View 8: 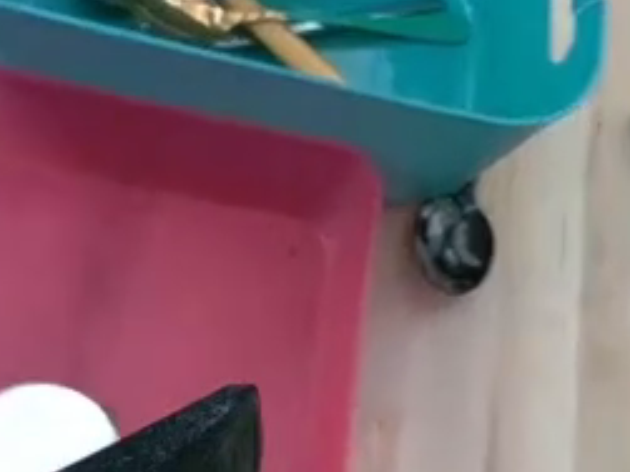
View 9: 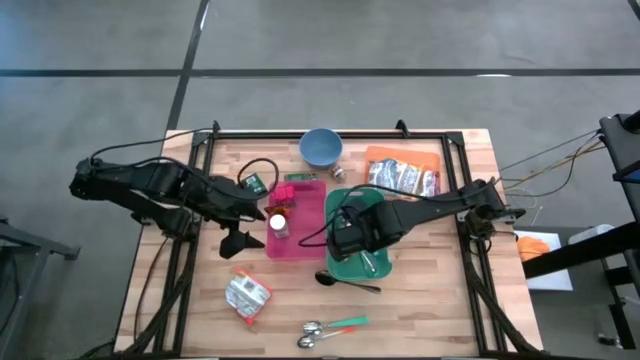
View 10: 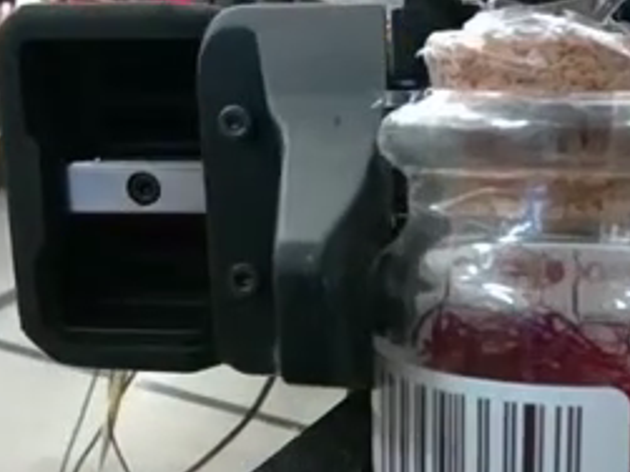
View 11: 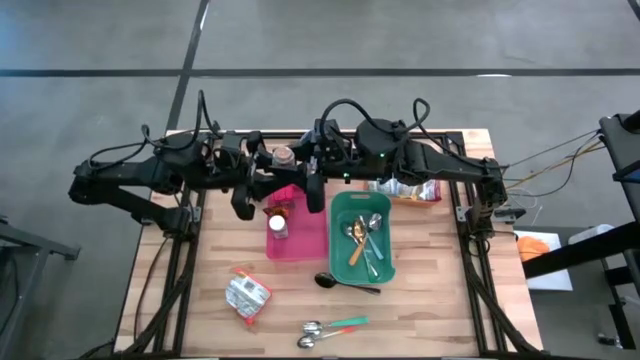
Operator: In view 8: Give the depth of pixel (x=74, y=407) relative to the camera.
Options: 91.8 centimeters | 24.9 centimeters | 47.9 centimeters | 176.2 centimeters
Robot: 24.9 centimeters
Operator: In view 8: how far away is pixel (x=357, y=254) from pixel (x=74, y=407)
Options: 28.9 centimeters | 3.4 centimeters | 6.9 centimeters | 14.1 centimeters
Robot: 14.1 centimeters
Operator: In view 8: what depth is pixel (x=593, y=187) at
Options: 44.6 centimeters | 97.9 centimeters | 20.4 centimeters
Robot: 44.6 centimeters
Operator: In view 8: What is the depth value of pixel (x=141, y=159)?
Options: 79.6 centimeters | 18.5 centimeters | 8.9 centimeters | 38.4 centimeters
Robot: 38.4 centimeters
